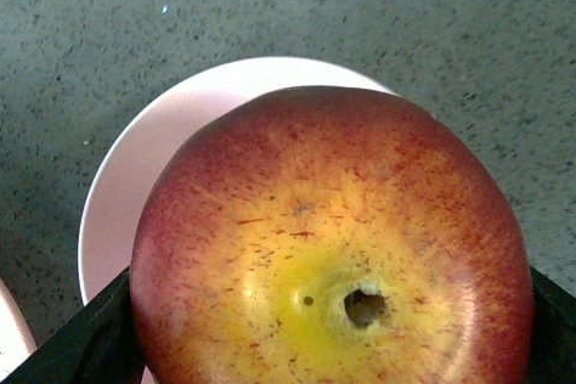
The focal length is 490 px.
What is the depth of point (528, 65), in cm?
21.0
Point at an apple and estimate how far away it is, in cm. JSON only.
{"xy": [331, 286], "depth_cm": 7.1}
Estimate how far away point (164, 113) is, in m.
0.165
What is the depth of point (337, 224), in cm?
7.2
